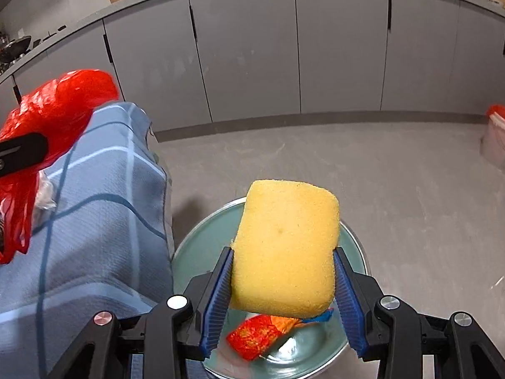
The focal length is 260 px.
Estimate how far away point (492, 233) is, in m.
0.682
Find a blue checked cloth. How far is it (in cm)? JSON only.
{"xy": [84, 217], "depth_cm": 18.3}
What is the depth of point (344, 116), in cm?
119.5
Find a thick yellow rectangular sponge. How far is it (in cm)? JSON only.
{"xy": [286, 248], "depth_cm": 11.4}
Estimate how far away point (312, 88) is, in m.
1.089
